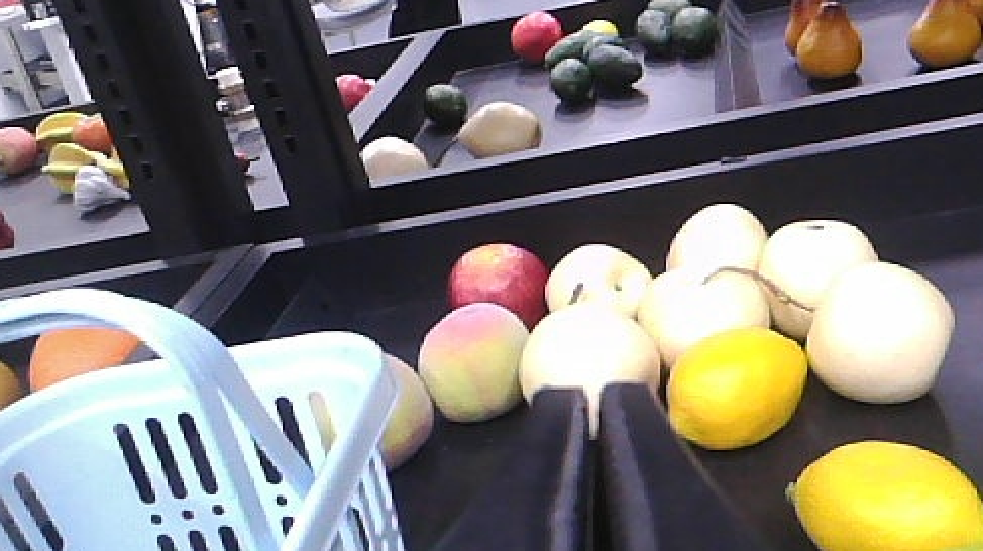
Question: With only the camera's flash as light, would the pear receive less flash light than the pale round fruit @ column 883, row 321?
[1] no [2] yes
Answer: [2] yes

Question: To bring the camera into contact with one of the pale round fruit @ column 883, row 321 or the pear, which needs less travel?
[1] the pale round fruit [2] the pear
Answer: [1] the pale round fruit

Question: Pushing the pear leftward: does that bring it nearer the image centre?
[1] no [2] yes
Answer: [2] yes

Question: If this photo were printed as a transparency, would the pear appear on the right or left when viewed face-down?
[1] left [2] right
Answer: [1] left

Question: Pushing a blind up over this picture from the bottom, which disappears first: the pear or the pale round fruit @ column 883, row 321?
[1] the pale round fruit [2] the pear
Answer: [1] the pale round fruit

